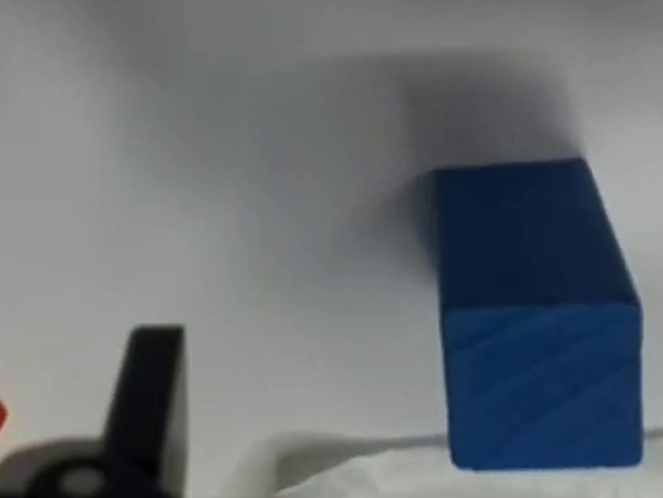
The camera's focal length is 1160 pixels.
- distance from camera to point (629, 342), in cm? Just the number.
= 17.6
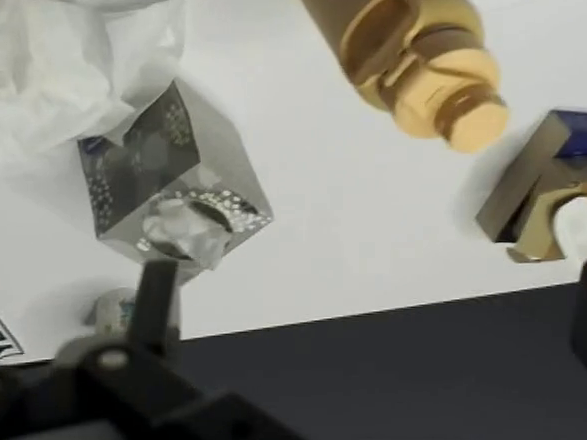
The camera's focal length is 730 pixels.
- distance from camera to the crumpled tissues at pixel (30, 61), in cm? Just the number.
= 53.1
